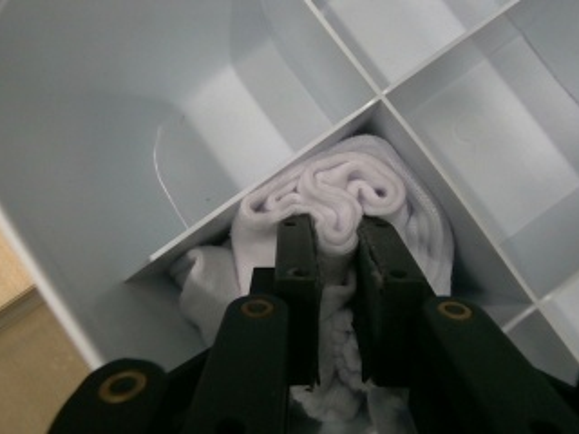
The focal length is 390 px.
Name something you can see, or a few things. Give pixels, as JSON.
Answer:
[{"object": "white rolled sock", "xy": [344, 194]}]

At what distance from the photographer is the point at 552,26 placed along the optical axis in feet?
0.46

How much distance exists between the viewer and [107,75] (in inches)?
4.52

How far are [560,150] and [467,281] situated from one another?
82mm

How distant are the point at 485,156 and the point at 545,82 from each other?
3.7 centimetres

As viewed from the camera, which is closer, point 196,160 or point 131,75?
point 131,75

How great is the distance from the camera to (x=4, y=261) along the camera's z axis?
0.15 metres

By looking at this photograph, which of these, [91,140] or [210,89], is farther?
[210,89]

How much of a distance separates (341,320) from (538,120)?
0.384ft

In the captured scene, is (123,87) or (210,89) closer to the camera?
(123,87)

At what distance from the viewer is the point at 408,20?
0.15 meters

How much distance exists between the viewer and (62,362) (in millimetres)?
147

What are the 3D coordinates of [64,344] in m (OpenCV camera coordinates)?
(-0.085, 0.048, 0.148)

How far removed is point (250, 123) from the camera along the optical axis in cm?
15.1

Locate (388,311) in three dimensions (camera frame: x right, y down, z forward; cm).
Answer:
(1.7, 1.7, 6.8)

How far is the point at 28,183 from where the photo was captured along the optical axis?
8.7 cm

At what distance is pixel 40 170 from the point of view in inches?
3.66

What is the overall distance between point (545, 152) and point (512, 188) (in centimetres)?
1.9
